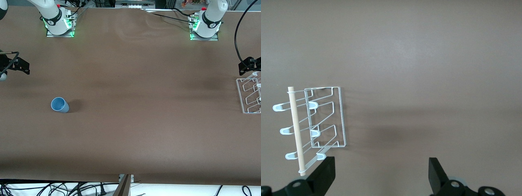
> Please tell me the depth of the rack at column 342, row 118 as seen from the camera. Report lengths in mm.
584
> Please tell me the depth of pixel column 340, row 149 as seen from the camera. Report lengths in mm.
607
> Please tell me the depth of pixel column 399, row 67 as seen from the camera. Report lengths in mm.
544
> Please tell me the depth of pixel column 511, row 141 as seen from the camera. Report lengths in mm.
559
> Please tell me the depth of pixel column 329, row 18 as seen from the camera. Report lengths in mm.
533
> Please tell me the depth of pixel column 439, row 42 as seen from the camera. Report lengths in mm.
522
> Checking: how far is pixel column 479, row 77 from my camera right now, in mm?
532
